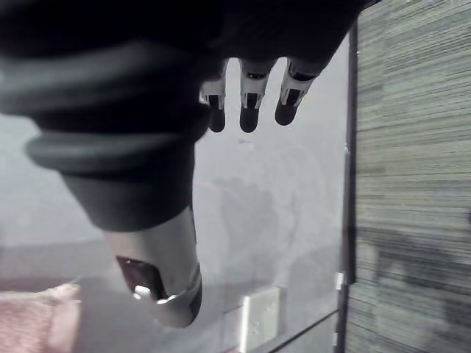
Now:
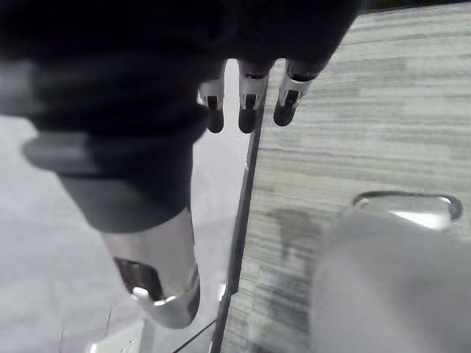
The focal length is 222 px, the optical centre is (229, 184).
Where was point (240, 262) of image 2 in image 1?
[354, 250]
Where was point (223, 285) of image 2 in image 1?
[340, 274]
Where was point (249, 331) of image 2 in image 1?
[378, 324]
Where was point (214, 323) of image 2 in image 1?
[336, 313]
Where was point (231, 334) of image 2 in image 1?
[355, 326]
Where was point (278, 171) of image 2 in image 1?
[385, 149]
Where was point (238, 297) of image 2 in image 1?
[358, 287]
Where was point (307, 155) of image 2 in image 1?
[421, 124]
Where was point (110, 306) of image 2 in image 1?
[252, 267]
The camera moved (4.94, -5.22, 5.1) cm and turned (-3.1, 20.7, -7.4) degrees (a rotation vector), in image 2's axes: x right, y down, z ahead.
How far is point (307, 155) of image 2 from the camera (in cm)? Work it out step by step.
In image 1: (421, 124)
Lens distortion: small
Corrected for the turn = (421, 124) rotated by (3.1, -20.7, 7.4) degrees = (317, 140)
Shift in y = 140 − 155 = -15 px
Pixels from centre = 140 − 184 = -44 px
Depth = (focal length × move down − pixels from centre × move ahead) / shift = (222 × (-5.22) − (-44) × 5.1) / (-15) = (-1158.84 − (-224.4)) / (-15) = -934.44 / (-15) = 62.3 cm
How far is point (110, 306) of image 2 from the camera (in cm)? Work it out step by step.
In image 1: (252, 267)
Lens distortion: small
Corrected for the turn = (252, 267) rotated by (3.1, -20.7, 7.4) degrees = (160, 253)
Shift in y = 253 − 306 = -53 px
Pixels from centre = 253 − 184 = 69 px
Depth = (focal length × move down − pixels from centre × move ahead) / shift = (222 × (-5.22) − 69 × 5.1) / (-53) = (-1158.84 − 351.9) / (-53) = -1510.74 / (-53) = 28.5 cm
